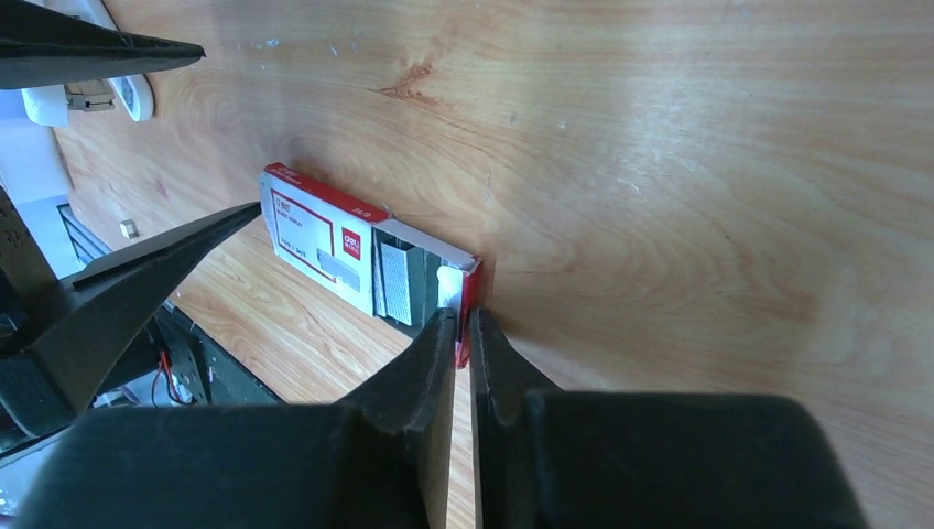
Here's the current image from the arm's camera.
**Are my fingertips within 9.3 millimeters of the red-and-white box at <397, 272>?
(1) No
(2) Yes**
(1) No

